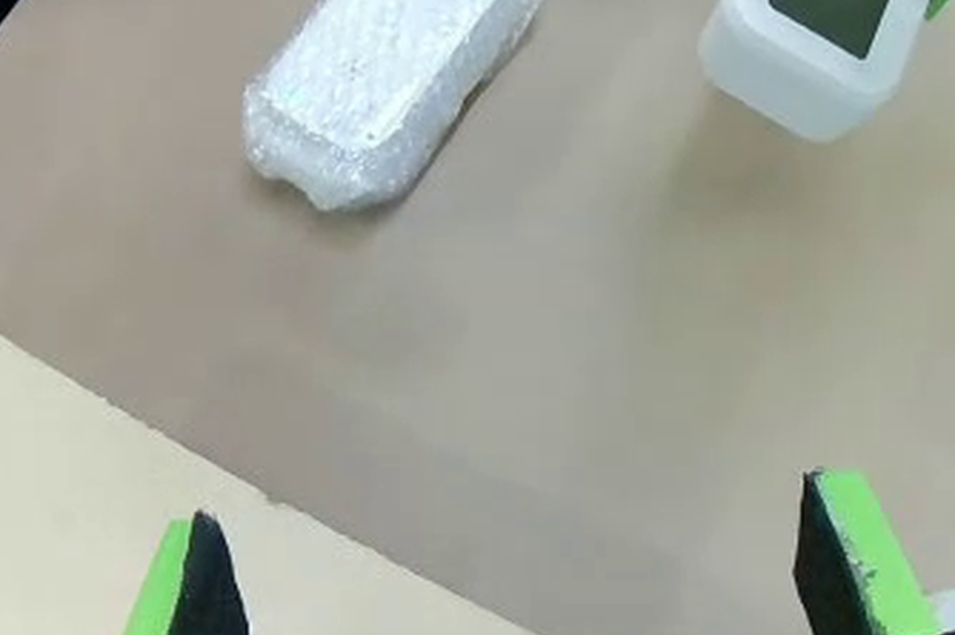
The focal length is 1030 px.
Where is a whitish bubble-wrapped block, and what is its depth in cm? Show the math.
Pixel: (350, 112)
Endpoints: (323, 0), (463, 104)
Apparent size = √((463 − 323)² + (104 − 0)²) = 174 px
Real size ≈ 8.5 cm
Depth = focal length × real size / apparent size = 1030 × 8.5 / 174 = 50.3 cm
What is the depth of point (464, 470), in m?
0.453
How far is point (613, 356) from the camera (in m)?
0.470
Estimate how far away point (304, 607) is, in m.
0.329
